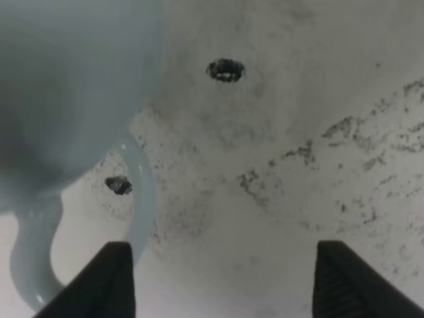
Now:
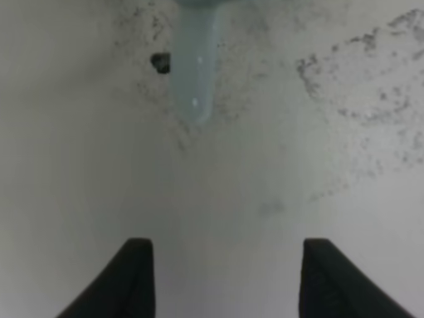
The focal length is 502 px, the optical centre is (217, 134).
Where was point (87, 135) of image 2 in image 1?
[80, 247]
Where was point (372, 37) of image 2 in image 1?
[309, 150]
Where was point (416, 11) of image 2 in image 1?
[350, 119]
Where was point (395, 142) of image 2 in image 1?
[376, 255]
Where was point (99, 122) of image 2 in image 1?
[85, 236]
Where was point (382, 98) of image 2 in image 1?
[344, 210]
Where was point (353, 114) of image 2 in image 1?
[317, 226]
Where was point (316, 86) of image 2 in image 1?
[266, 201]
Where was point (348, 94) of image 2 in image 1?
[304, 207]
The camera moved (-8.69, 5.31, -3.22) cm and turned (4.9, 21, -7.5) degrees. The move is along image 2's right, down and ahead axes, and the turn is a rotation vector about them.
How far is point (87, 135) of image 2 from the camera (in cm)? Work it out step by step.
Match in image 1: (80, 247)
Lens distortion: small
Without the rotation = (80, 247) rotated by (-4.9, -21, 7.5) degrees = (-180, 285)
Parallax in x = -180 - 87 = -267 px
Pixels from centre = -180 - 217 = -397 px
Depth = (focal length * move right - pixels from centre * move ahead) / parallax = (502 * (-8.69) - (-397) * (-3.22)) / (-267) = (-4362.38 - 1278.34) / (-267) = -5640.72 / (-267) = 21.1 cm
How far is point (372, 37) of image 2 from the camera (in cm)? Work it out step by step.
Match in image 1: (309, 150)
Lens distortion: small
Without the rotation = (309, 150) rotated by (-4.9, -21, 7.5) degrees = (118, 193)
Parallax in x = 118 - 372 = -254 px
Pixels from centre = 118 - 217 = -99 px
Depth = (focal length * move right - pixels from centre * move ahead) / parallax = (502 * (-8.69) - (-99) * (-3.22)) / (-254) = (-4362.38 - 318.78) / (-254) = -4681.16 / (-254) = 18.4 cm
